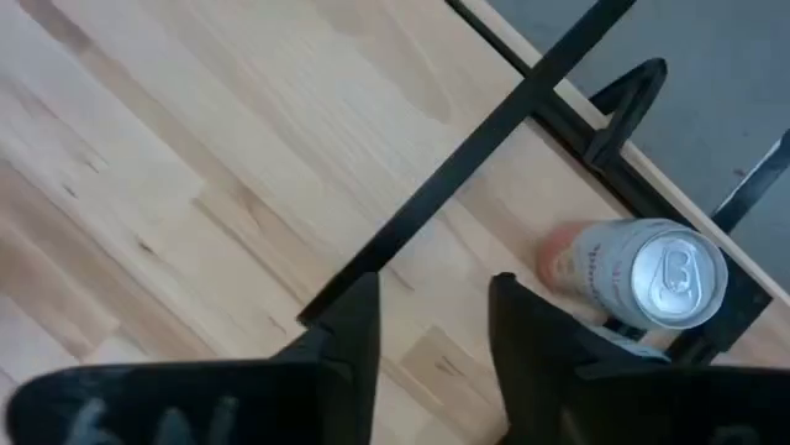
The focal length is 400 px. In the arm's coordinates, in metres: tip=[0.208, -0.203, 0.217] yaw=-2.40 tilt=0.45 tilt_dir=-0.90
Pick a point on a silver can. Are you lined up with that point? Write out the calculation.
Silver can: at (643, 265)
Spot straight below the gripper: (404, 270)
Offset right in the image ≈ 0.123 m
Offset up in the image ≈ 0.005 m
Image right, in the arm's axes = (cos(yaw), sin(yaw)) = (cos(-2.40), sin(-2.40)) = (-0.737, -0.675)
Image up, in the arm's axes = (-sin(yaw), cos(yaw)) = (0.675, -0.737)
Move = offset right × image right + offset up × image up = 0.123 × (-0.737, -0.675) + 0.005 × (0.675, -0.737) = (-0.087, -0.087) m
New position = tip + move = (0.208, -0.203) + (-0.087, -0.087) = (0.121, -0.290) m
Distance to move = √((-0.087)² + (-0.087)²) = 0.123 m
Lined up (within 0.02 m)? 0.123 ≥ 0.02, so no
